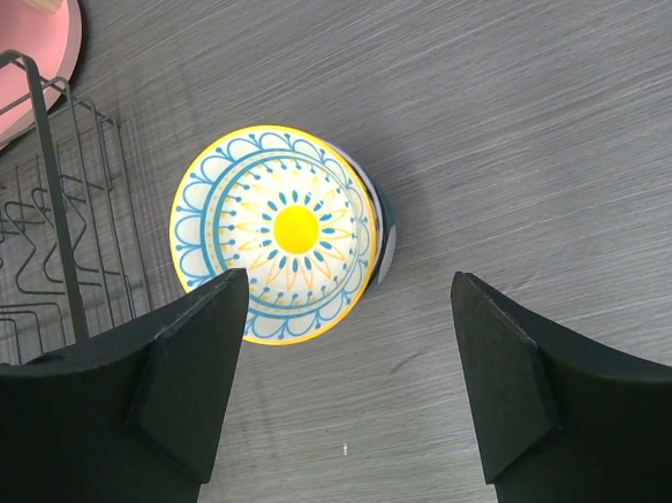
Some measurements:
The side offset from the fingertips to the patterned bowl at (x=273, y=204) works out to 5 cm to the left.
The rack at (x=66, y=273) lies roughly 25 cm from the fingertips.
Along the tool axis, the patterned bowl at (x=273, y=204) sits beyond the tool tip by 11 cm.
